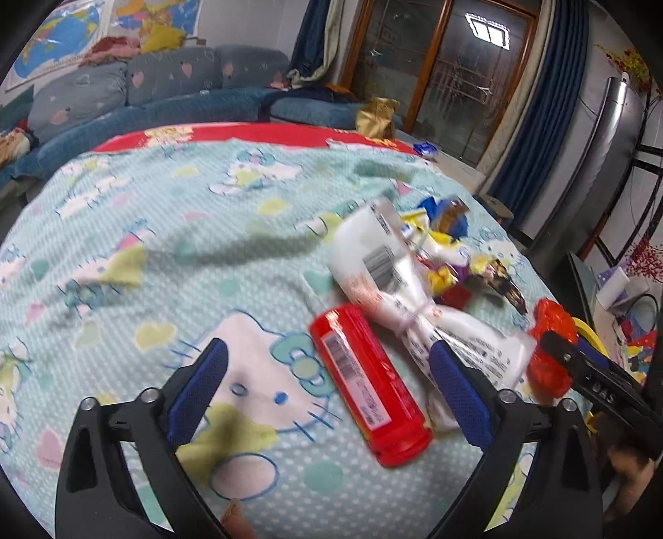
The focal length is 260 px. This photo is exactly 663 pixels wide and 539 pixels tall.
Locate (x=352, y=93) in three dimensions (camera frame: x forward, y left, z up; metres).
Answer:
(2.073, -0.231, 1.779)

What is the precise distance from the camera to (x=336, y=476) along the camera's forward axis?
9.9 cm

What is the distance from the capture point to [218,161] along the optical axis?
29.8cm

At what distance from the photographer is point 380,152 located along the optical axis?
458 millimetres

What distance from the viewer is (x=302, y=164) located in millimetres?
322

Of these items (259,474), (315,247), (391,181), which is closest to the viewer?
(259,474)

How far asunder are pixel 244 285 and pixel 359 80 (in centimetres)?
288.2

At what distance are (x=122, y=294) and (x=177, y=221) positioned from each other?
0.309ft

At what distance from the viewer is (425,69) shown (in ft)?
5.43

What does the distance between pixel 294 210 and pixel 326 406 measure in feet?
0.57

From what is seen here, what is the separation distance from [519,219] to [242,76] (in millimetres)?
2945

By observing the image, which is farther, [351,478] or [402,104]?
[402,104]

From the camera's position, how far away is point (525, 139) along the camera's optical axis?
4.294 feet

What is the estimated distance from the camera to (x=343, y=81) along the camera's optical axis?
2.14 m

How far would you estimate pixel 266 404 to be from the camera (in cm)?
12.1

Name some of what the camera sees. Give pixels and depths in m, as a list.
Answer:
- red tube [367,384]: 0.120 m
- cartoon-print blanket [124,257]: 0.150 m

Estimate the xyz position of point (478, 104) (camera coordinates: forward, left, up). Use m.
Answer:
(1.640, -1.354, 1.529)

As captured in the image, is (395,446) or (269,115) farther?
(269,115)
